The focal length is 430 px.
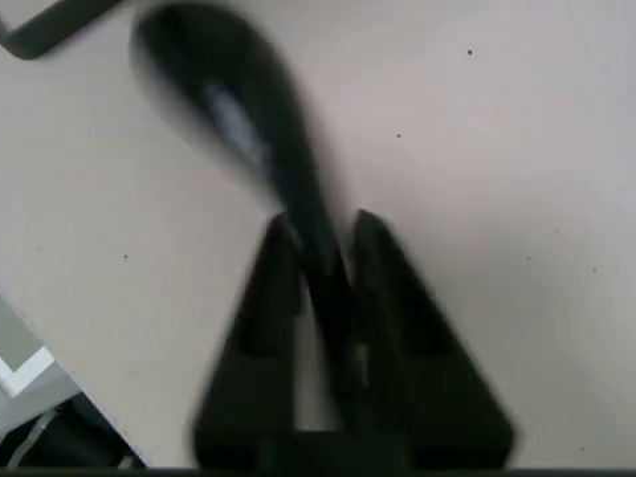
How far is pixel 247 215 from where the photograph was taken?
0.397ft

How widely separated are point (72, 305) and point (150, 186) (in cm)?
4.0

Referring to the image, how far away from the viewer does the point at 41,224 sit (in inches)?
4.63

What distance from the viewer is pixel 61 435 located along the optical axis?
674 millimetres

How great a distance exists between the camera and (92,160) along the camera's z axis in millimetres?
119

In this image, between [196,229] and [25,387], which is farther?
[25,387]

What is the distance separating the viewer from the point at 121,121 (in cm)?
12.0

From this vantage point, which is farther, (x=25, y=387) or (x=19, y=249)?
(x=25, y=387)

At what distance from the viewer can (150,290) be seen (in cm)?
11.8

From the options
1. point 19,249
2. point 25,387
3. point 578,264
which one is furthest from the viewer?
point 25,387

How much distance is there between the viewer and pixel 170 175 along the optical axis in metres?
0.12

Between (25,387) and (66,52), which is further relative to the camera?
(25,387)

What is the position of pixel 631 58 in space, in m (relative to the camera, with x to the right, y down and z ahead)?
(0.096, -0.055, 0.136)

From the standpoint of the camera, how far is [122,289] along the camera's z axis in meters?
0.12

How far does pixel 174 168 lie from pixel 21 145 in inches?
1.77

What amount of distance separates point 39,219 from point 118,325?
38 millimetres

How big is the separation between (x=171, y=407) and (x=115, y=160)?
7.2cm

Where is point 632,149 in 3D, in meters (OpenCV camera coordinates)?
(0.096, -0.027, 0.135)

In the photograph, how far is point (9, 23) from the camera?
0.12 meters

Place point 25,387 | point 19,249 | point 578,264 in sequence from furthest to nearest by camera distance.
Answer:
point 25,387
point 578,264
point 19,249

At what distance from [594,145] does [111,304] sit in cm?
15.1

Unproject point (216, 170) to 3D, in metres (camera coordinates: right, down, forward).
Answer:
(-0.029, -0.019, 0.121)
